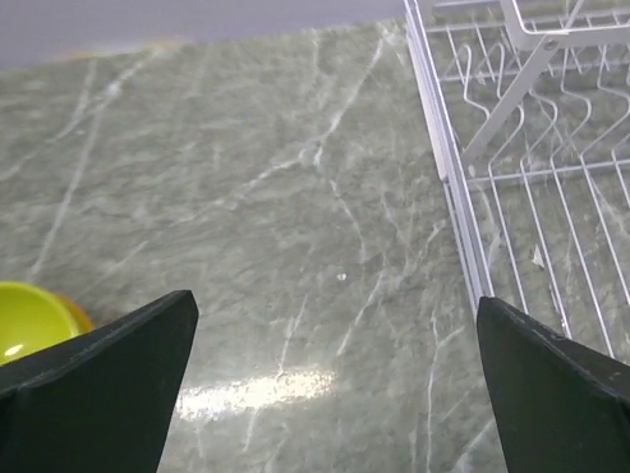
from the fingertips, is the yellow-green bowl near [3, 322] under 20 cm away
no
